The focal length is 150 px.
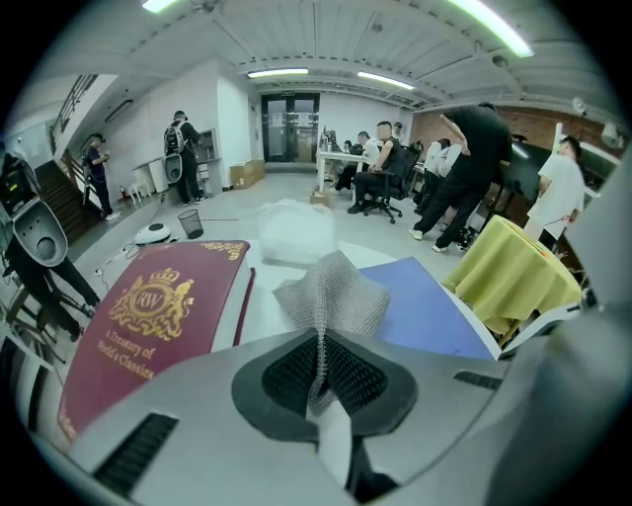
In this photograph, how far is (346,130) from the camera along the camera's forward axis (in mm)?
3492

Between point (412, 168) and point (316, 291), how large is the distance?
83.45 inches

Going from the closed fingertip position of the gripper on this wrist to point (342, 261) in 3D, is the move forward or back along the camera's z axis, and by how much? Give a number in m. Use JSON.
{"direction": "forward", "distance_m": 0.033}

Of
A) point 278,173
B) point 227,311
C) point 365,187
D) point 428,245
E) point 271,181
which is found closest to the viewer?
point 227,311

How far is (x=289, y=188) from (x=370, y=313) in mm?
3057

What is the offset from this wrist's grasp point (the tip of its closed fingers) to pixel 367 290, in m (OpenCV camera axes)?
(0.038, -0.021, 0.024)

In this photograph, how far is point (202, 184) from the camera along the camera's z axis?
2234 millimetres

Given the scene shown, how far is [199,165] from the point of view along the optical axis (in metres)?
2.010

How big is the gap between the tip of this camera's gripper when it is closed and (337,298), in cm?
2.3

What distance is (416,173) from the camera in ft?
10.493

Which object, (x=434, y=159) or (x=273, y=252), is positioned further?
(x=434, y=159)

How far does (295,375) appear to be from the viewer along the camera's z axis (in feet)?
0.270

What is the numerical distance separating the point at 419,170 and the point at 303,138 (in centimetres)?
333.4

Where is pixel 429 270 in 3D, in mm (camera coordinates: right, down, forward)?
(1020, 138, 1200)

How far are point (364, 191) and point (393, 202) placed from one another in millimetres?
1148

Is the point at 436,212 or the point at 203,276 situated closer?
the point at 203,276

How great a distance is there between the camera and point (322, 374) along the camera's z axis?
0.093 meters

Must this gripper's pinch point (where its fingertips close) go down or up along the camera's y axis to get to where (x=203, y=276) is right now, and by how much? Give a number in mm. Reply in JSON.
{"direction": "up", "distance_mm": 36}

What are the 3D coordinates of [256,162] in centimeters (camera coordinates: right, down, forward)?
(-148.9, -221.3, 307.2)

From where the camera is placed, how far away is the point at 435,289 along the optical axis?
0.165m

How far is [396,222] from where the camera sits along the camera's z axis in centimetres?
186.7

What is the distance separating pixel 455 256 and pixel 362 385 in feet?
6.780

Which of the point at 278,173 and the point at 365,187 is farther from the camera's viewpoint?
the point at 278,173

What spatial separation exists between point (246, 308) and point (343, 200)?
8.079 feet

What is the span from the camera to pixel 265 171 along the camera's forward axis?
4.039 metres

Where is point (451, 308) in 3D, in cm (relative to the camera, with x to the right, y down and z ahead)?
(16.4, 6.6, 14.3)

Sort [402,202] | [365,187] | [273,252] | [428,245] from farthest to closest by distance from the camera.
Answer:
1. [402,202]
2. [365,187]
3. [428,245]
4. [273,252]
